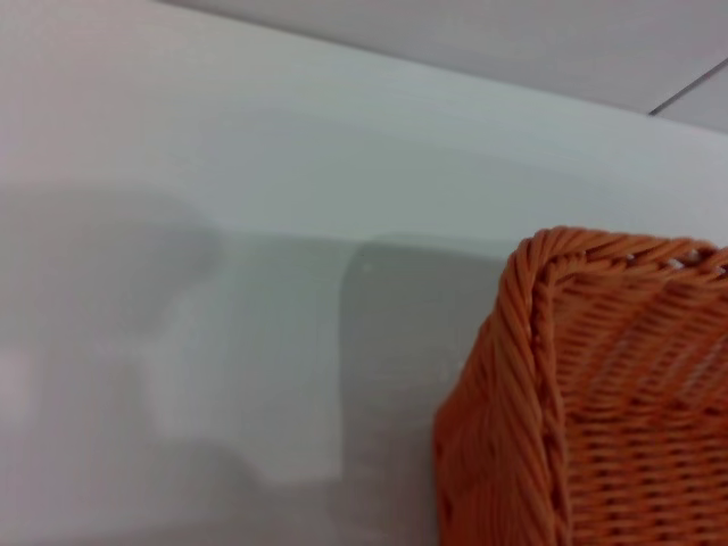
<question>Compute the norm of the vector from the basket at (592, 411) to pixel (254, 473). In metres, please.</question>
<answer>~0.163 m</answer>
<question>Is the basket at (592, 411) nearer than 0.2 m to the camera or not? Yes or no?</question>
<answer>No</answer>
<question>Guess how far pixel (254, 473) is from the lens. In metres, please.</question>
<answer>~0.257 m</answer>
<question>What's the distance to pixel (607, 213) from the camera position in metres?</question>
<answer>~0.384 m</answer>
